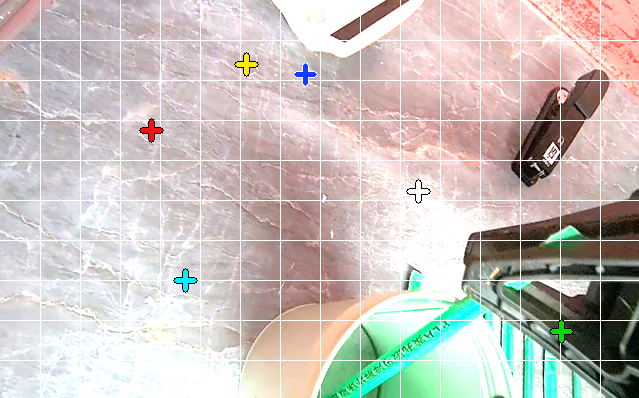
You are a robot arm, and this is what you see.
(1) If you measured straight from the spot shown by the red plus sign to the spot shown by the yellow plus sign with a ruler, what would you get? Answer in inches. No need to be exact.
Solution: 4
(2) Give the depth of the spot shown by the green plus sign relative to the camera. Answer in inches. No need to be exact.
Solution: 6
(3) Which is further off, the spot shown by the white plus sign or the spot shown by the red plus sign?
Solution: spot shown by the white plus sign
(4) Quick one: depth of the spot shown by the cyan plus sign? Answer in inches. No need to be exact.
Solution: 11
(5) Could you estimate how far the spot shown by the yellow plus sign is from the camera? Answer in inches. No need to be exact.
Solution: 13
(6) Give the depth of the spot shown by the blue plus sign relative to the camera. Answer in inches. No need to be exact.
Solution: 14
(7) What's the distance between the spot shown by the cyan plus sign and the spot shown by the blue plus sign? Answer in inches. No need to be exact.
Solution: 7
